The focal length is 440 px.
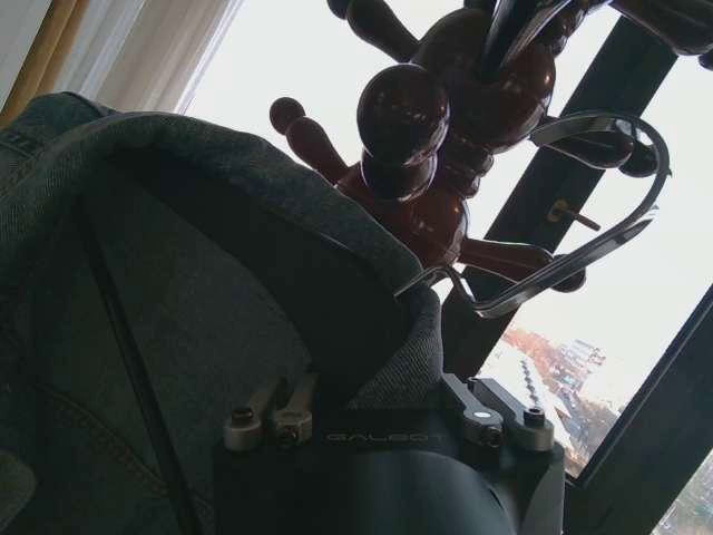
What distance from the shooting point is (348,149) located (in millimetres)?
1364

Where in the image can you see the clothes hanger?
[575, 262]
